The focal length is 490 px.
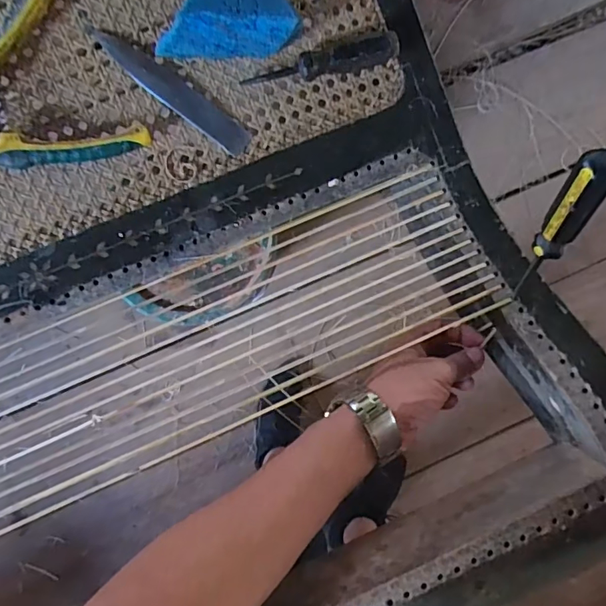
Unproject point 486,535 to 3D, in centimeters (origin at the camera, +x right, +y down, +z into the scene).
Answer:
(12.6, 15.9, 33.7)

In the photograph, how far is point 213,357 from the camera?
411 mm

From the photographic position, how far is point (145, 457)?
1.258ft

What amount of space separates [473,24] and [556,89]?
0.27m

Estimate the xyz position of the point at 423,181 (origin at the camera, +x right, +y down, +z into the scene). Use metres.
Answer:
(0.108, -0.109, 0.440)

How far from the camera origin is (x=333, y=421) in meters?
0.37

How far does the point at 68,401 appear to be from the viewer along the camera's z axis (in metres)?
0.41

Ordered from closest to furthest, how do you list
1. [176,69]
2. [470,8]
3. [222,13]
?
[222,13]
[176,69]
[470,8]

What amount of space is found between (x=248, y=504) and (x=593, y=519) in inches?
9.44

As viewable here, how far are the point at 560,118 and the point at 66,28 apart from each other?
3.969 ft

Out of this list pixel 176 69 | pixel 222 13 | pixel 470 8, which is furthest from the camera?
pixel 470 8

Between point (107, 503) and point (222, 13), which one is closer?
point (222, 13)

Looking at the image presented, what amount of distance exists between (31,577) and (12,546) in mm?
91

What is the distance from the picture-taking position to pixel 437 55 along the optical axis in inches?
46.89

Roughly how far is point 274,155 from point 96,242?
6.52 inches

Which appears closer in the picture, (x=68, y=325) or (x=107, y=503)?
(x=68, y=325)

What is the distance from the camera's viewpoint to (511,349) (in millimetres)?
420

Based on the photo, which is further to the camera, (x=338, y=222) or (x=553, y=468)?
(x=338, y=222)

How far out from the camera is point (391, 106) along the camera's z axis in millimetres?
428

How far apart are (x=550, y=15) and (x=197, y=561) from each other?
56.28 inches

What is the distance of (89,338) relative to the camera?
41.5 centimetres

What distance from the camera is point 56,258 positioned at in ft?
1.33

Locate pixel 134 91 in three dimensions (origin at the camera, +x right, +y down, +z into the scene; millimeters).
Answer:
(-136, -170, 395)
